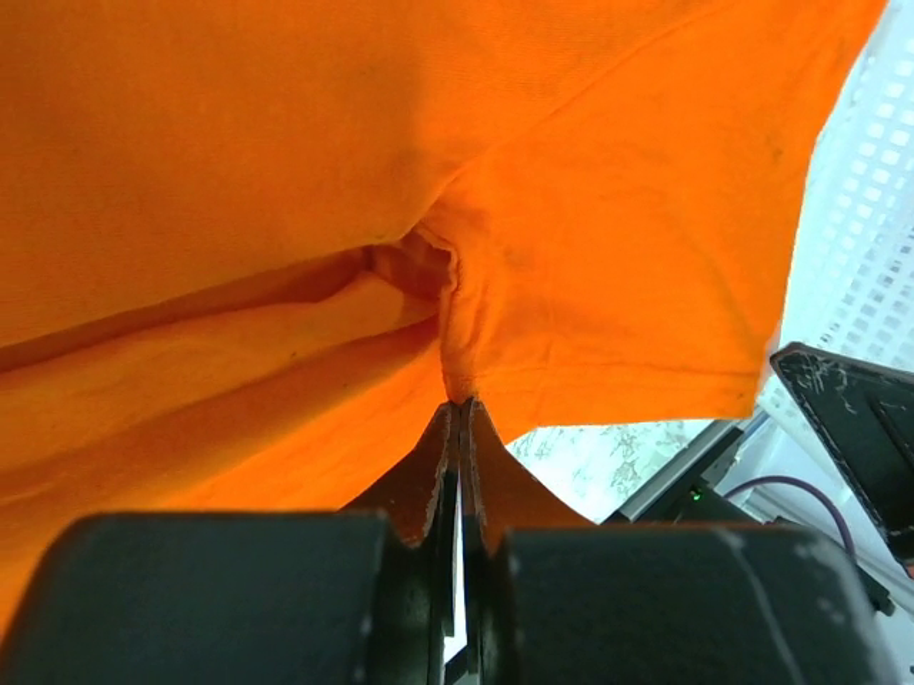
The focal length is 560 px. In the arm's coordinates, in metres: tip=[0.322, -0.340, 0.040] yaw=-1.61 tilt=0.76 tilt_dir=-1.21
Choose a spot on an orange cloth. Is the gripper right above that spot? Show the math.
Orange cloth: at (249, 186)
Going straight down, the gripper lands at: (411, 378)
Offset right in the image: about -0.037 m
Offset up in the image: about 0.067 m
Image right, in the arm's axes = (cos(yaw), sin(yaw)) = (cos(-1.61), sin(-1.61)) = (-0.039, -0.999)
Image up, in the arm's axes = (-sin(yaw), cos(yaw)) = (0.999, -0.039)
Move = offset right * image right + offset up * image up = -0.037 * (-0.039, -0.999) + 0.067 * (0.999, -0.039) = (0.068, 0.034) m
New position = tip + move = (0.322, -0.340) + (0.068, 0.034) = (0.390, -0.306) m
Length of the move = sqrt(0.068^2 + 0.034^2) = 0.076 m
Lined up (within 0.02 m)? 0.076 >= 0.02, so no
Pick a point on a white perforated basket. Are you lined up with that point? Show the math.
White perforated basket: at (851, 271)
Going straight down, the gripper lands at: (411, 378)
Offset right in the image: about 0.322 m
Offset up in the image: about -0.064 m (as if seen from straight overhead; perspective puts the point's pixel above the landing spot)
Image right, in the arm's axes = (cos(yaw), sin(yaw)) = (cos(-1.61), sin(-1.61)) = (-0.039, -0.999)
Image up, in the arm's axes = (-sin(yaw), cos(yaw)) = (0.999, -0.039)
Move = offset right * image right + offset up * image up = 0.322 * (-0.039, -0.999) + (-0.064) * (0.999, -0.039) = (-0.076, -0.319) m
New position = tip + move = (0.322, -0.340) + (-0.076, -0.319) = (0.246, -0.659) m
Length of the move = sqrt((-0.076)^2 + (-0.319)^2) = 0.328 m
Lined up (within 0.02 m)? 0.328 >= 0.02, so no
